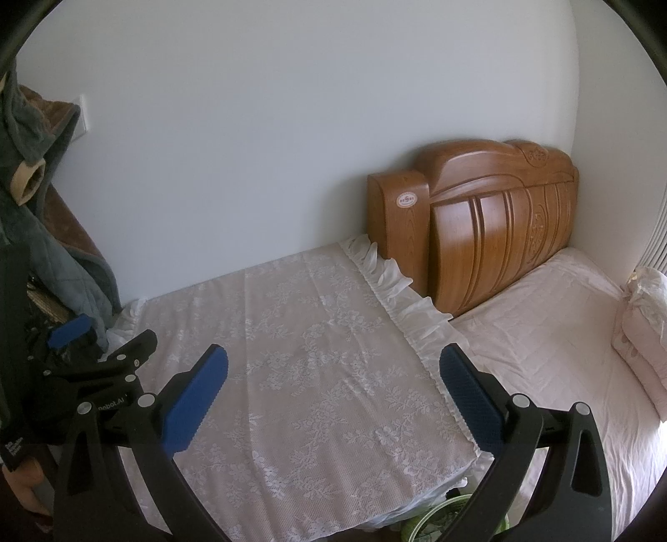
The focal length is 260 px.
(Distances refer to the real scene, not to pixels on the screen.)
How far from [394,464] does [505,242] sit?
2.517 feet

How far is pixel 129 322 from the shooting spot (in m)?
0.48

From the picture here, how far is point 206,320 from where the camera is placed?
49.8 centimetres

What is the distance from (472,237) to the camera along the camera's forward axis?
25.81 inches

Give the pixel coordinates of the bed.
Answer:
(554,333)

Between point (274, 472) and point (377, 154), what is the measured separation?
67.1 centimetres

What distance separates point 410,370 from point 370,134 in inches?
20.20

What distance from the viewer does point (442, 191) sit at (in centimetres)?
58.9

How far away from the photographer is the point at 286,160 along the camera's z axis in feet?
1.69

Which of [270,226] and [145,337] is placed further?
[270,226]

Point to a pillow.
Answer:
[646,317]

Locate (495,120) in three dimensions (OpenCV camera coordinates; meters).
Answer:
(0.546, -0.520, 0.623)

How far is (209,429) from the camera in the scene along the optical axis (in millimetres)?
319

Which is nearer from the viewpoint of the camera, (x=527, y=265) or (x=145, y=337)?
(x=145, y=337)

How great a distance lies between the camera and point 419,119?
0.56 m

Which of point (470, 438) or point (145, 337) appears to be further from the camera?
point (470, 438)

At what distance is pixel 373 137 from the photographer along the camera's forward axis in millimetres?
549

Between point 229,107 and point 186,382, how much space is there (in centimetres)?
52.6

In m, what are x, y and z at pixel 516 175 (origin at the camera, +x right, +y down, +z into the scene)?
(0.631, -0.342, 0.669)
